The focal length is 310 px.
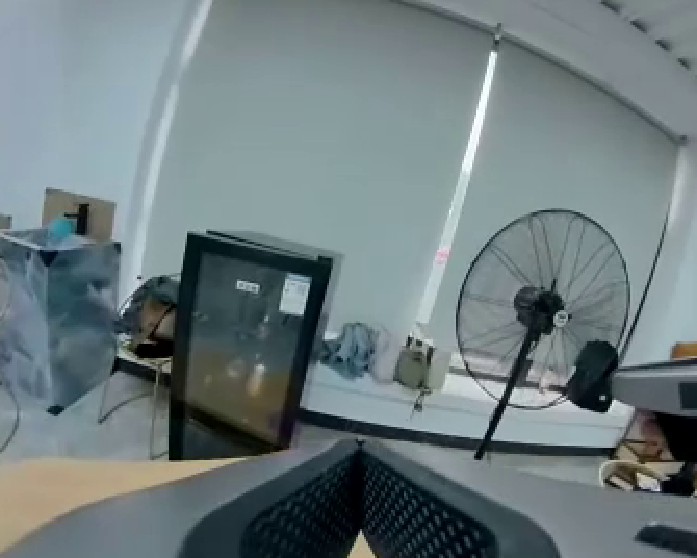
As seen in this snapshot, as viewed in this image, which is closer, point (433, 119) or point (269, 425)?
point (269, 425)

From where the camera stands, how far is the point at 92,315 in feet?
4.520

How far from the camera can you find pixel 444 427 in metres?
1.759

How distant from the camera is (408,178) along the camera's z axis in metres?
1.703

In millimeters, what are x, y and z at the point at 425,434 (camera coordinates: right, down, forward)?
(465, 952, 1769)

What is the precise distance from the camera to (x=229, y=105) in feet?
5.299

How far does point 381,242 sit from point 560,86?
155.8 cm

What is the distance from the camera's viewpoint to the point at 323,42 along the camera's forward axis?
5.104ft

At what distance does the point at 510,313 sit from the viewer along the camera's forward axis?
1175mm

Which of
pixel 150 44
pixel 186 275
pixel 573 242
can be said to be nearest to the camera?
pixel 186 275

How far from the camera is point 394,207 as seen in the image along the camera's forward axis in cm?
173.4

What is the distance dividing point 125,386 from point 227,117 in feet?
5.384

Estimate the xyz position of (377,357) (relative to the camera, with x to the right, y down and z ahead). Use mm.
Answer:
(160, 435, 1710)

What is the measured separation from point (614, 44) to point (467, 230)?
1529 millimetres

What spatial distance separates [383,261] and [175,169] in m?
1.327

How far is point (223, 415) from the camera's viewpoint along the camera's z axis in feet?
2.993

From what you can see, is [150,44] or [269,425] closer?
[269,425]

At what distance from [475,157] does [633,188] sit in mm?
1279

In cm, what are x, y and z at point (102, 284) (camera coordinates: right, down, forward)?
(-129.0, 2.2, 143.0)

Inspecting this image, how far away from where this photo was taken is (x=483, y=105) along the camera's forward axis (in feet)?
5.323

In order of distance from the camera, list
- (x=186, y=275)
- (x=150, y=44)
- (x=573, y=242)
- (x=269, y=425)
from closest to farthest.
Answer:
(x=186, y=275) → (x=269, y=425) → (x=573, y=242) → (x=150, y=44)

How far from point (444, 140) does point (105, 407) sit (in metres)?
2.343

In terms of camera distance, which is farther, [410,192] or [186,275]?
[410,192]
